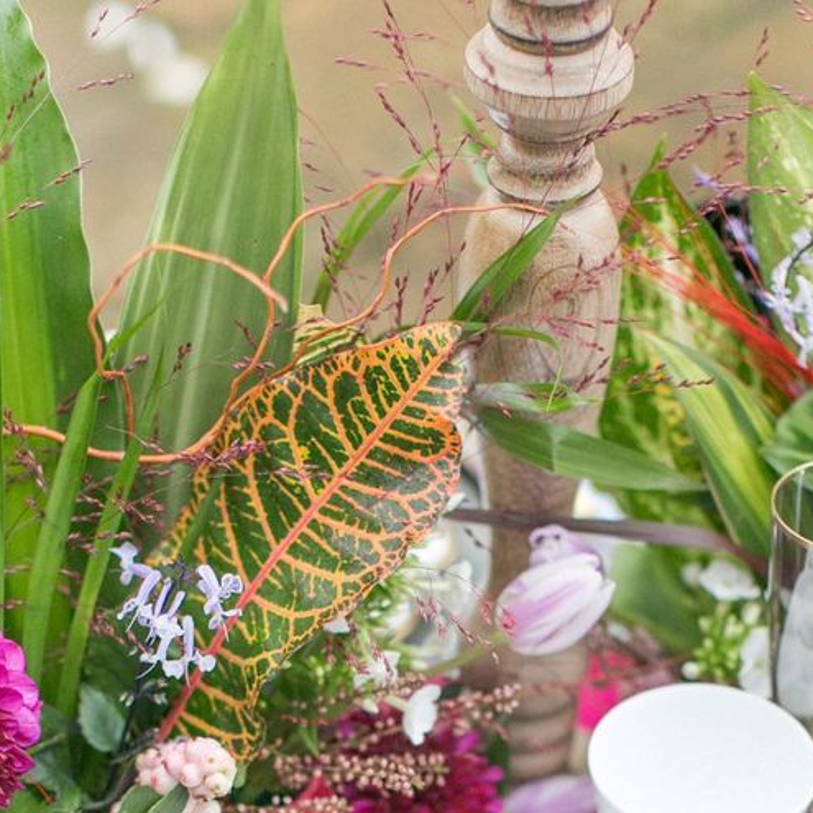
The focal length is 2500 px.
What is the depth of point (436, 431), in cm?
84.6
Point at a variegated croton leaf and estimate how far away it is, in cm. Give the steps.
Pixel: (317, 505)
Opposite edges: (189, 728), (432, 324)
Span in the image = √((432 - 189)² + (728 - 324)²) = 471 px
Actual span ≈ 16.3 cm
Distance = focal length × actual span / span in the image = 2500 × 16.3 / 471 = 86.5 cm
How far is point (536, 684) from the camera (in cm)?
102.6
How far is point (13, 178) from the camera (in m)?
0.896
